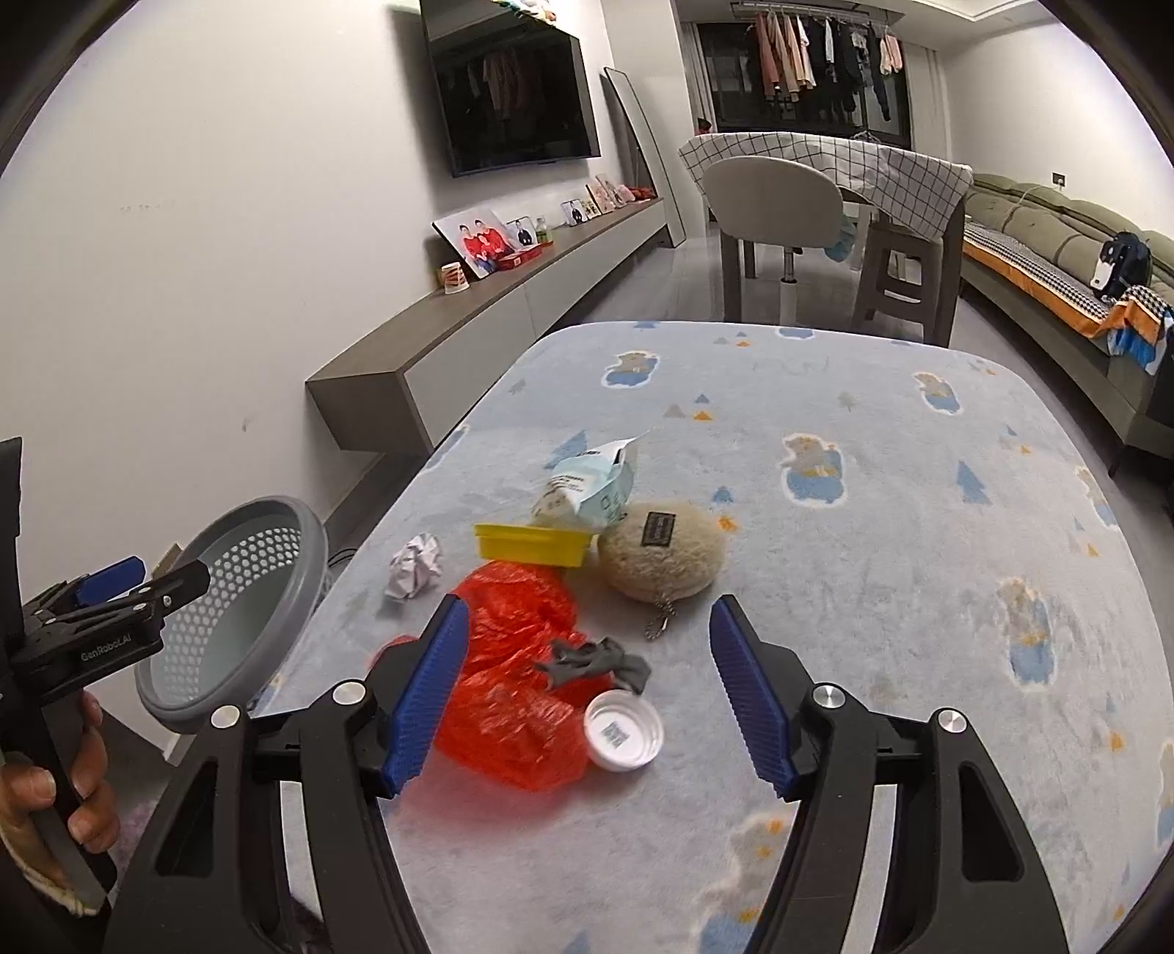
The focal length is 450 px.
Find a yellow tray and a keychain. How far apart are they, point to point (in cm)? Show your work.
Yellow tray: at (530, 544), depth ≈ 24.2 cm
Keychain: at (665, 560), depth ≈ 24.0 cm
Gap across the image ≈ 7.3 cm
Depth gap = 24.2 - 24.0 = 0.2 cm
Straight-line distance = √(gap across the image² + depth gap²) = √(7.3² + 0.2²) = 7.3 cm
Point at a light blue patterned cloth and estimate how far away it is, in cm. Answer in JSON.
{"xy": [879, 588], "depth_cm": 23.9}
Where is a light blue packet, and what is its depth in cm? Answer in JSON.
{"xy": [590, 489], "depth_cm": 23.6}
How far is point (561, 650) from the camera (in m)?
0.200
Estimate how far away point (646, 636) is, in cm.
25.0
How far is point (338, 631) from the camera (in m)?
0.280
